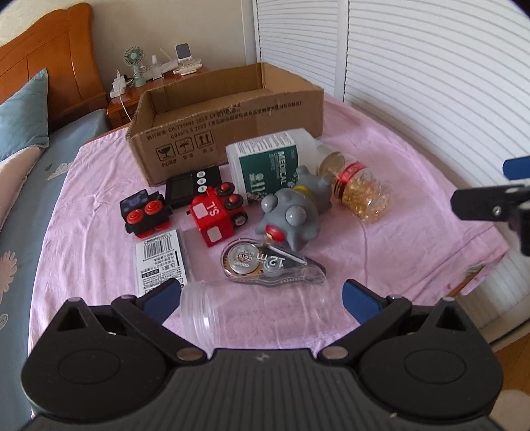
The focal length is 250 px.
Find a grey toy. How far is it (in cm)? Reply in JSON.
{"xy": [291, 211], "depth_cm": 19.7}
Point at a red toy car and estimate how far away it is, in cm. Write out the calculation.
Pixel: (218, 211)
Edges: (195, 224), (243, 199)
Apparent span = √((243 - 195)² + (224 - 199)²) = 54 px
Real span ≈ 4.9 cm
Distance = focal length × real span / apparent span = 250 × 4.9 / 54 = 22.7 cm
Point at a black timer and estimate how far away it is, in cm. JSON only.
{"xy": [183, 187], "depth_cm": 27.7}
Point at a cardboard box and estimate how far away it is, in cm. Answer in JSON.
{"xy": [183, 126], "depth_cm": 25.2}
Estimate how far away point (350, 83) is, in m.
0.62
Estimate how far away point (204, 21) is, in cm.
96.0
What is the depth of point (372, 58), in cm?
49.5
